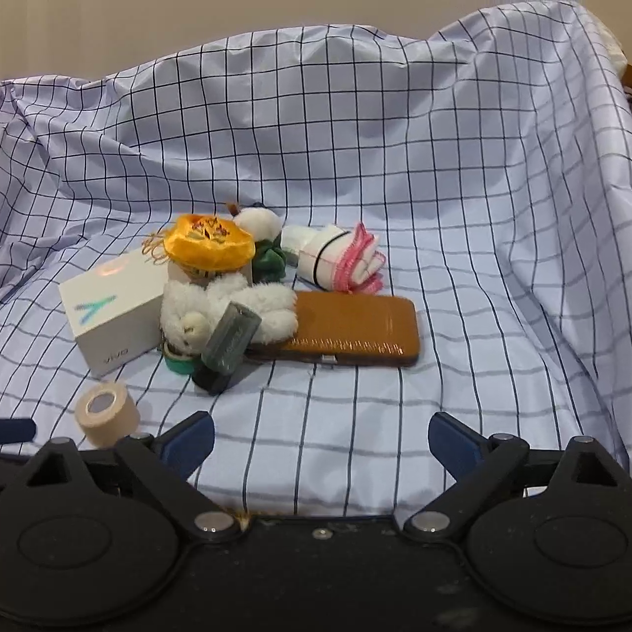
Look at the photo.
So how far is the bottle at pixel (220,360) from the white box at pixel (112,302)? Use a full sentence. The segment joining the bottle at pixel (220,360) and the white box at pixel (112,302) has a length of 117mm.
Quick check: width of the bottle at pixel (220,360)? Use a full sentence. Side to side, the width of the bottle at pixel (220,360) is about 29mm.
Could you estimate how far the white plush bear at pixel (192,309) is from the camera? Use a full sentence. The white plush bear at pixel (192,309) appears at a camera distance of 275mm.
